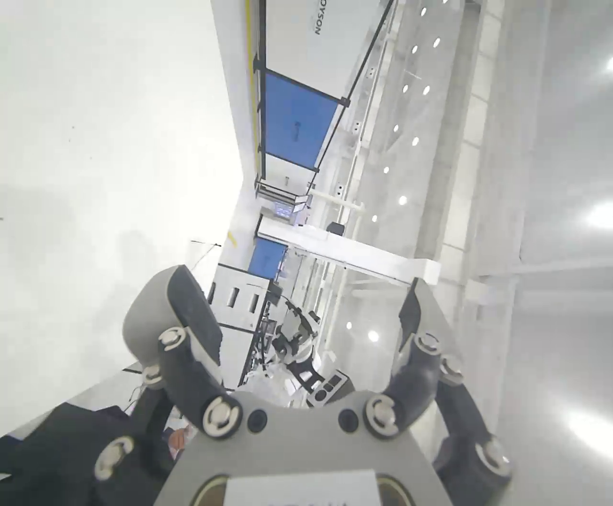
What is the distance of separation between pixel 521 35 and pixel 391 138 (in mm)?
3362

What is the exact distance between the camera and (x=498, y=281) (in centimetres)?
437.0

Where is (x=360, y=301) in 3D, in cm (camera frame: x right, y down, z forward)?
(163.9, 101.7, 635.5)

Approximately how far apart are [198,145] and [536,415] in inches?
216.90

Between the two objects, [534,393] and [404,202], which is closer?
[534,393]

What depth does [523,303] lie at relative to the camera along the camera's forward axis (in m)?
3.938

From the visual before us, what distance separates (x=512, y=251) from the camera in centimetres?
447.6

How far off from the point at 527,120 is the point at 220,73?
272.17 inches

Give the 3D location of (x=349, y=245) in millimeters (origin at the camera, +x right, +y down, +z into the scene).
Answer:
(1079, -541, 5159)

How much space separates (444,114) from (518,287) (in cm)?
484.2

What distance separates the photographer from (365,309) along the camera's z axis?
6.158 metres

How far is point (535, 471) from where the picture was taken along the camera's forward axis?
3064mm

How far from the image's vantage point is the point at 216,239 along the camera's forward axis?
0.702 metres

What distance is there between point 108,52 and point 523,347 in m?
5.607

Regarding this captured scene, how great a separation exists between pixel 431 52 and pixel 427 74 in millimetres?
651

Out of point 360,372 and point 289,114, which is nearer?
point 289,114

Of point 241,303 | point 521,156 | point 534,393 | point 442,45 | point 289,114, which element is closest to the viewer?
point 241,303

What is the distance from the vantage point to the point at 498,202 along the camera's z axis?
15.896 feet

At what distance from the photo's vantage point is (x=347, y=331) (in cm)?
637.6

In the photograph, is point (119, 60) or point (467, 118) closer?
point (119, 60)

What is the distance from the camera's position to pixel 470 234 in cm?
537.9

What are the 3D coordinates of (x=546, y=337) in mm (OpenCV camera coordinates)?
(4018, 1152, 3504)

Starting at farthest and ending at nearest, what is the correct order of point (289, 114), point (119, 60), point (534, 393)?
point (534, 393)
point (289, 114)
point (119, 60)
